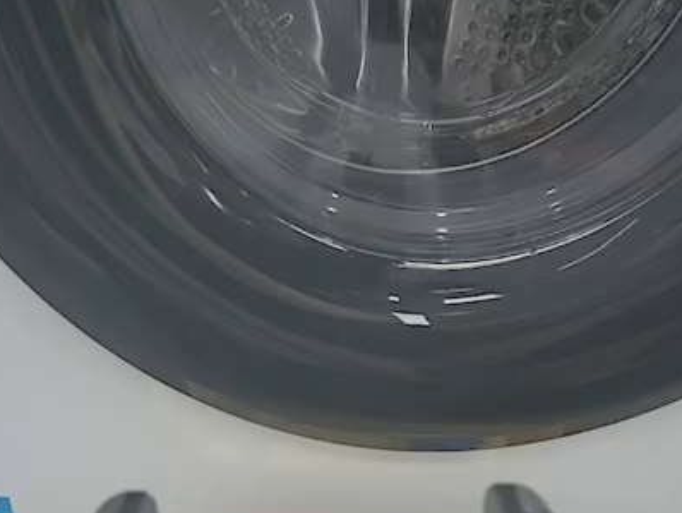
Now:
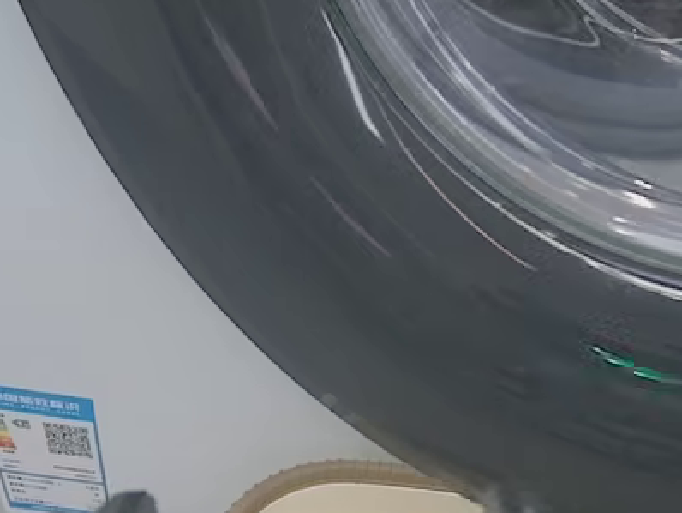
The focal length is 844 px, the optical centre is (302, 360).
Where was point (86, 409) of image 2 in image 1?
[4, 506]
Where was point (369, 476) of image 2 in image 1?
out of view
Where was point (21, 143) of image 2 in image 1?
out of view
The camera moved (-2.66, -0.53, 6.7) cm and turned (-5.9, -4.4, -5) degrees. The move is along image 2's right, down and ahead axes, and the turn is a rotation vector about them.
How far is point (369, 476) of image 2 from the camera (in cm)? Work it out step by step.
Same point in image 1: out of view, so can't triangulate
Depth ≈ 39.7 cm
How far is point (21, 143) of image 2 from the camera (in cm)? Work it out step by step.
Same point in image 1: out of view, so can't triangulate
Depth ≈ 31.3 cm
